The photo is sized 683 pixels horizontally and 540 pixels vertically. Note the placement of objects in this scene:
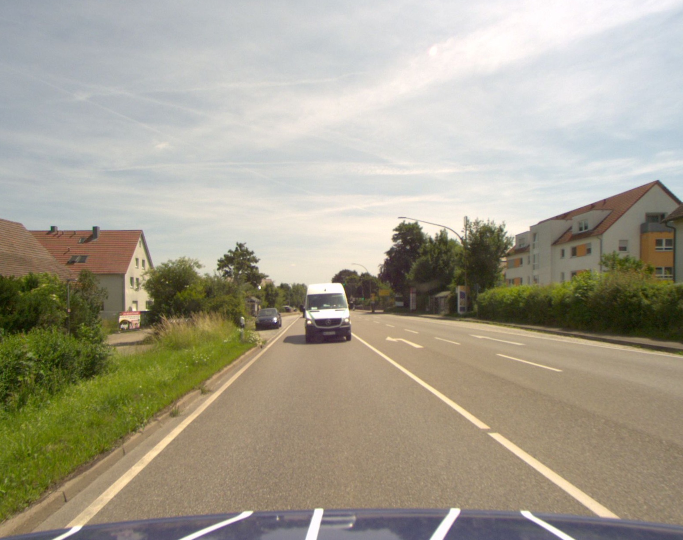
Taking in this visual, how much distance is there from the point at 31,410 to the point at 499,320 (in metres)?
29.1

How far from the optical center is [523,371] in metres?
9.34

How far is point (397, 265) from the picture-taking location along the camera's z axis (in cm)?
6303

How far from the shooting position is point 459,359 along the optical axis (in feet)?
37.4

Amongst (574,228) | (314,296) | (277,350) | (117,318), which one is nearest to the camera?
(277,350)

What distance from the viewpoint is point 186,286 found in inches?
1036

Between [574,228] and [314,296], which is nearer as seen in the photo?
[314,296]

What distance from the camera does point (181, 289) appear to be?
87.0 ft

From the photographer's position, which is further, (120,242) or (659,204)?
(120,242)

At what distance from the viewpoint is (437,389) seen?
7.70 m

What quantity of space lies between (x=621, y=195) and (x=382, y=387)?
5176 cm

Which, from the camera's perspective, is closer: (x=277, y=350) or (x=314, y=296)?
(x=277, y=350)

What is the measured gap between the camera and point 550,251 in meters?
51.6

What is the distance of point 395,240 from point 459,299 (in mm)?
25723

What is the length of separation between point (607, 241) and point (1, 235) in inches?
2254

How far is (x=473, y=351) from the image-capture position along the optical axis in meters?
13.2

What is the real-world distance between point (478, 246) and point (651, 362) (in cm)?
2965

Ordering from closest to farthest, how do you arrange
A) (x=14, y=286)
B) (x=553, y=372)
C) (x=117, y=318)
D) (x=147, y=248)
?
1. (x=553, y=372)
2. (x=14, y=286)
3. (x=117, y=318)
4. (x=147, y=248)

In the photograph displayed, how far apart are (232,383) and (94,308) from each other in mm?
24391

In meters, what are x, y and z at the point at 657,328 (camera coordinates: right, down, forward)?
(10.62, 2.06, 14.10)

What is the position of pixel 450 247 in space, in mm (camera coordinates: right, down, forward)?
(13719, -2661, 52881)

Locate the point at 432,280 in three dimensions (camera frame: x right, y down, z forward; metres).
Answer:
(11.05, 1.52, 50.76)

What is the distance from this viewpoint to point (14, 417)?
5.98 meters
